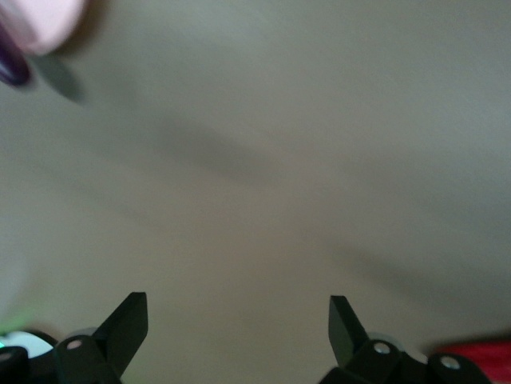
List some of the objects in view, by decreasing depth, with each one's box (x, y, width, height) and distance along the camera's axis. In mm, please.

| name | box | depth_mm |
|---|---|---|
| white round object | [0, 0, 88, 55] | 336 |
| red object | [439, 340, 72, 43] | 327 |

